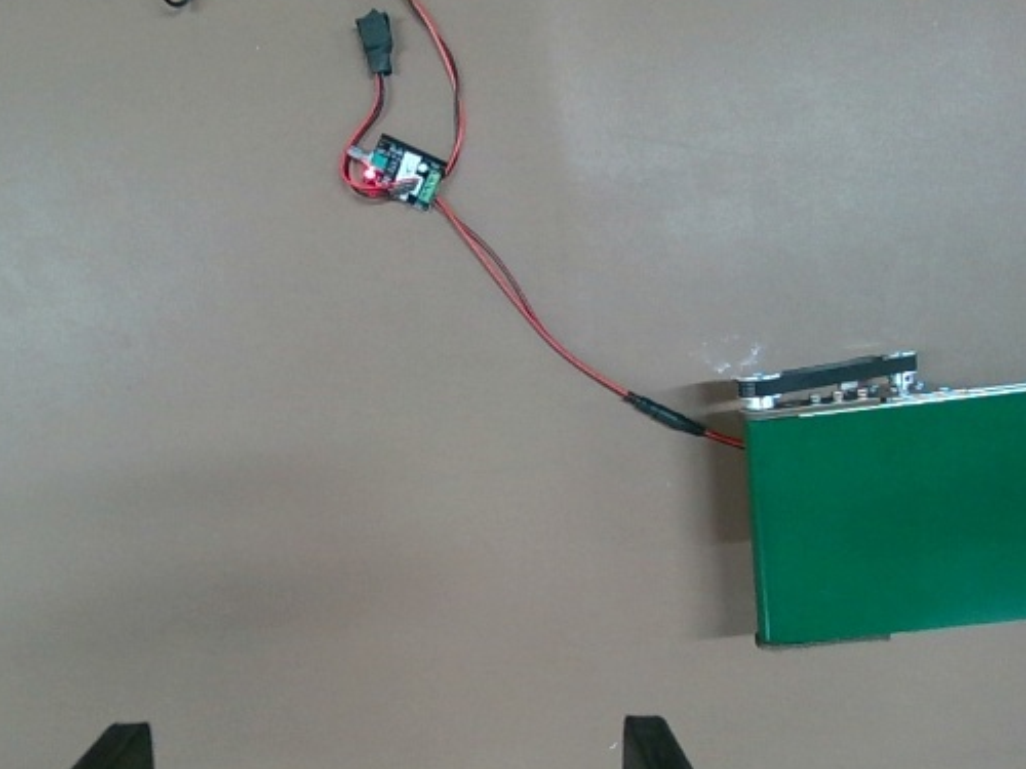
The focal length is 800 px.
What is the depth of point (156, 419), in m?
0.579
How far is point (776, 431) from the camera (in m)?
0.491
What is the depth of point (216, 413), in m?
0.576
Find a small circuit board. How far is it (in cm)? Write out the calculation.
Pixel: (407, 171)
Endpoints: (368, 157), (437, 188)
Apparent size = sqrt((437 - 368)^2 + (188 - 157)^2) = 76 px
Actual size ≈ 5.1 cm
Depth = focal length * actual size / apparent size = 800 * 5.1 / 76 = 53.7 cm
